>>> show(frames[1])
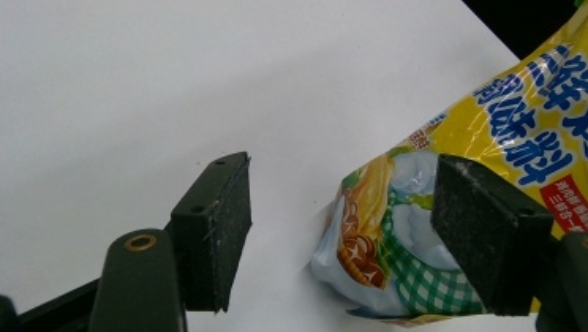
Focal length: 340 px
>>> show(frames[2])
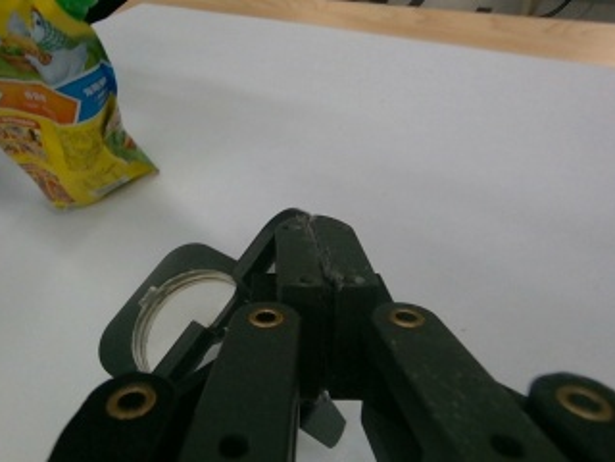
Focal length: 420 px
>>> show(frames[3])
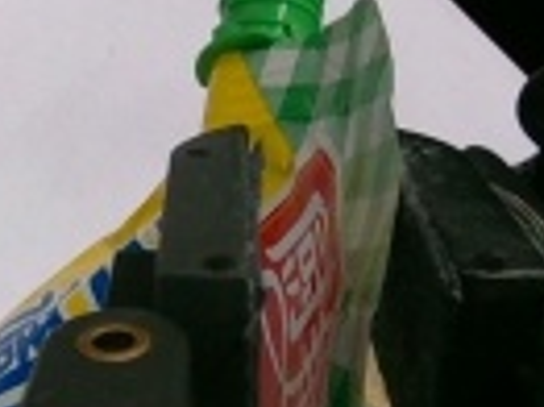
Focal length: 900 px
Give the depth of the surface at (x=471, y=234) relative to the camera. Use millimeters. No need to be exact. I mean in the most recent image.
87 mm
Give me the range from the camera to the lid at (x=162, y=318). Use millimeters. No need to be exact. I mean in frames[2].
194 mm
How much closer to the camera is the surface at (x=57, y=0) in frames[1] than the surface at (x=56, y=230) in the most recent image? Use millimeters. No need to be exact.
82 mm
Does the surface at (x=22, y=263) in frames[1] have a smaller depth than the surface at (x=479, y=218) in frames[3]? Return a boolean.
False
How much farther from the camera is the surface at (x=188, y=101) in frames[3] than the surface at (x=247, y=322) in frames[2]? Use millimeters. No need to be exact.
306 mm
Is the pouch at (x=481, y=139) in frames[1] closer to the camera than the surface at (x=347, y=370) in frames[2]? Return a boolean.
False
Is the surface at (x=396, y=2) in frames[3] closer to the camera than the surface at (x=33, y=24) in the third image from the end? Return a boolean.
False
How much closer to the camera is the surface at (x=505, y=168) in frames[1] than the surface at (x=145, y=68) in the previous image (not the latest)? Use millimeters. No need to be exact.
325 mm
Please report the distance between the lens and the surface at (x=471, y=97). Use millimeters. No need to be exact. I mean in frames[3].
517 mm
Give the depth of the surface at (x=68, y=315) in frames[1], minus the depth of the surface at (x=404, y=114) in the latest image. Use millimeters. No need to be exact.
-408 mm
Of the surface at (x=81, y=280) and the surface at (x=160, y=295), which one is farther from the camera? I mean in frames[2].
The surface at (x=81, y=280)
